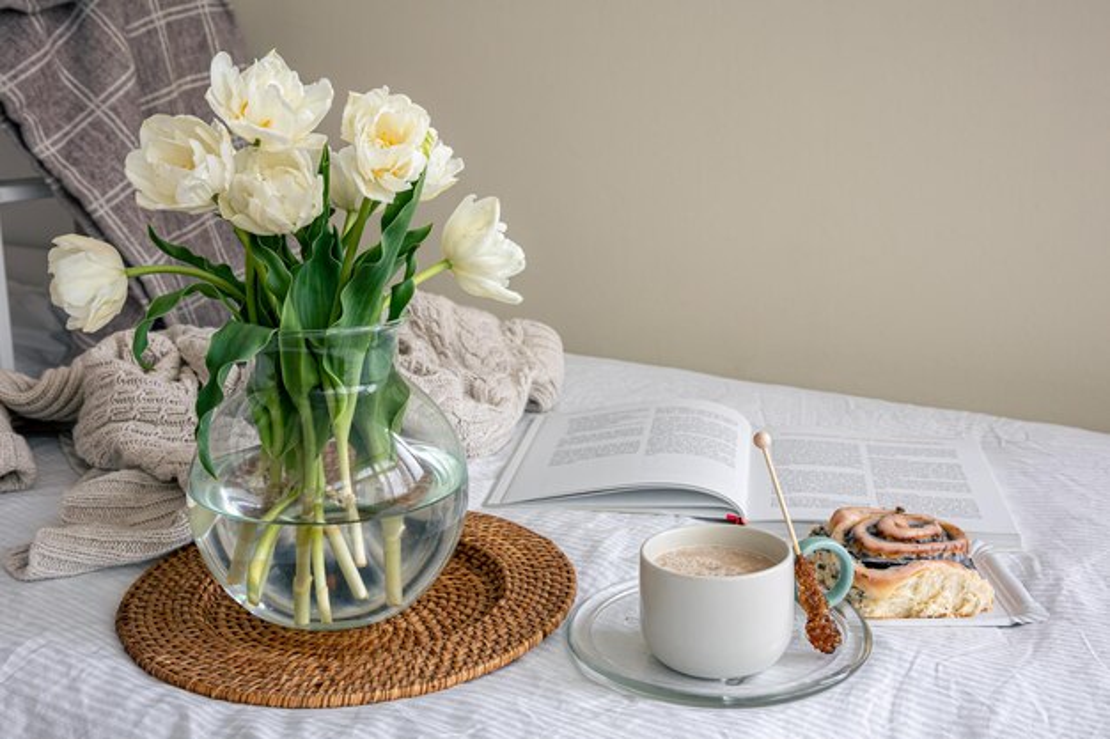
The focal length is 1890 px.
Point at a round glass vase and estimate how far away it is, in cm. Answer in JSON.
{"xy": [327, 482], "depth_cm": 107.7}
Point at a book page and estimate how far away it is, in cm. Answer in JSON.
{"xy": [882, 481], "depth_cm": 138.1}
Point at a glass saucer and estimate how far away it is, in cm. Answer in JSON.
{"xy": [649, 677], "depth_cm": 107.3}
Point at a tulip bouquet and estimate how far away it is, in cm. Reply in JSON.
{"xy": [300, 286], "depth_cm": 105.4}
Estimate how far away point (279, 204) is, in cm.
100.6
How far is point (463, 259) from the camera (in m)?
1.08
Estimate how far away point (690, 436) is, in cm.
142.1
